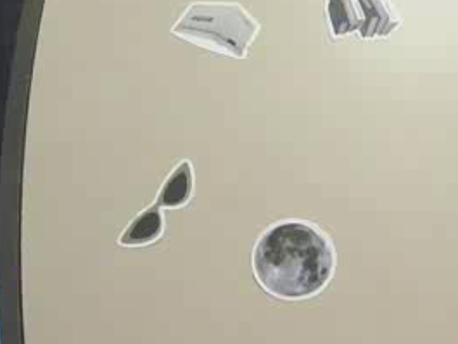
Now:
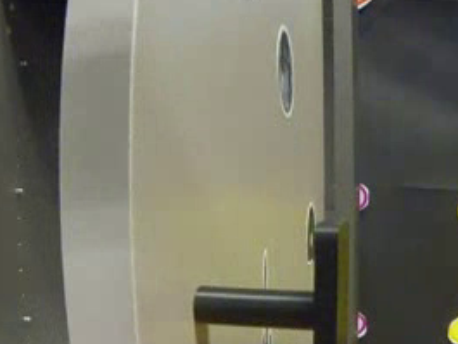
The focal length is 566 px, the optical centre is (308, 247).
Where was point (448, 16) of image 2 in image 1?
out of view
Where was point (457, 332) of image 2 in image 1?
out of view
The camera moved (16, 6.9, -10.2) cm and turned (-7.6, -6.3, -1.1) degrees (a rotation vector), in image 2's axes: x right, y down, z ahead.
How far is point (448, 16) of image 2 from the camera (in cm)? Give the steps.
In image 1: out of view, so can't triangulate
Estimated depth ≈ 82.1 cm
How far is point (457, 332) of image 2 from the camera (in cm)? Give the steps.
In image 1: out of view, so can't triangulate
Estimated depth ≈ 88.7 cm
